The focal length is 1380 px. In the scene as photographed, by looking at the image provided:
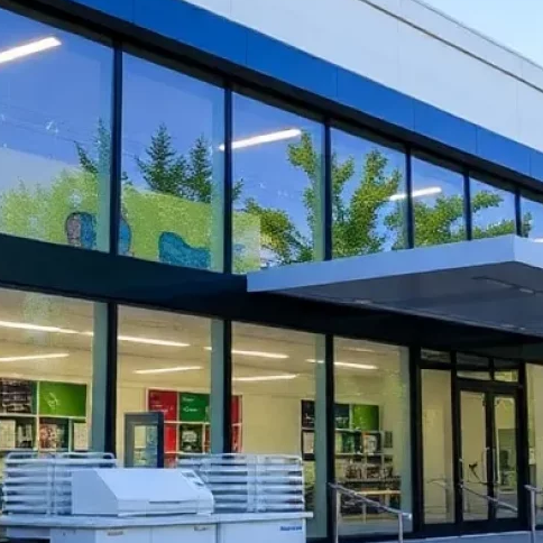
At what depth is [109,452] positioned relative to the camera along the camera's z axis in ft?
45.6

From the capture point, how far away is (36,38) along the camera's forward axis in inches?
543

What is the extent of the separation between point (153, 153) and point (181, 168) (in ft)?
1.63

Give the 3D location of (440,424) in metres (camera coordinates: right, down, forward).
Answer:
(2.38, 2.15, 19.75)

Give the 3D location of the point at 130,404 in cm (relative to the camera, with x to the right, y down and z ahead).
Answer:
(-144, 135, 1427)

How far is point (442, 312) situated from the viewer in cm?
1825

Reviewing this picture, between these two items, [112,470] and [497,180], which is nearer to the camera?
[112,470]

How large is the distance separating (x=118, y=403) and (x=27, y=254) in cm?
192

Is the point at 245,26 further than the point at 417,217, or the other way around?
the point at 417,217

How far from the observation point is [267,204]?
54.9 ft

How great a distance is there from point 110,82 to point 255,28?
2404 millimetres

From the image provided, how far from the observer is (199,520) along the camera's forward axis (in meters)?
11.9

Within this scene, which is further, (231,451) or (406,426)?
(406,426)

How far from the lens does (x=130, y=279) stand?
46.9ft

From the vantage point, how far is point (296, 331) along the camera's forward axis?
16857mm

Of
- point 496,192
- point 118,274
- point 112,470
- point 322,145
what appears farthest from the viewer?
point 496,192

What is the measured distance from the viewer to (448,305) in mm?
17490

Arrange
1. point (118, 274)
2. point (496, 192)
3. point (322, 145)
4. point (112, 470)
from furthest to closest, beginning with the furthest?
point (496, 192), point (322, 145), point (118, 274), point (112, 470)

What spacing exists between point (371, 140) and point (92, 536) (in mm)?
9047

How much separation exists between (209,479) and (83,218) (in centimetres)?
290

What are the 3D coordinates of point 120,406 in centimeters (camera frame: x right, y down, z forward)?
(-152, 136, 1411)

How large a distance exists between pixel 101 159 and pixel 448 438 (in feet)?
25.8

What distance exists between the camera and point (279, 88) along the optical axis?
656 inches
